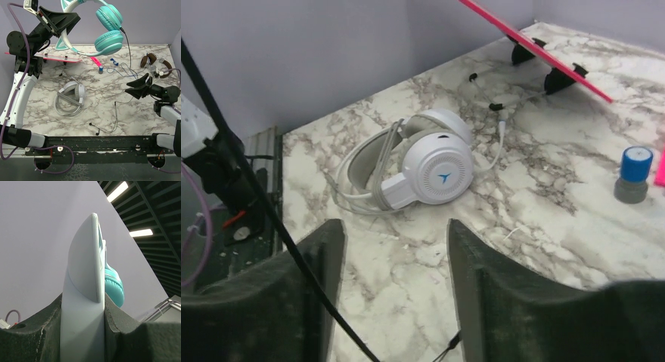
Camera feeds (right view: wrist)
<question>Relative to the hand, does the white-grey headphones seen at [433, 170] fall on the left or right?</question>
<answer>right</answer>
<question>What left-right shift would put the TCP in line with the blue-capped cylinder seen at [636, 170], in inches?</question>
<answer>9.9 inches to the right</answer>
<question>how much further does the gripper need to advance to be level with the white-grey headphones seen at [433, 170]
[inches]</question>
<answer>about 7.8 inches</answer>
<question>In the approach direction, what's the distance between the fingertips and the blue-capped cylinder seen at [636, 170], in inches?</question>
<answer>about 6.0 inches</answer>
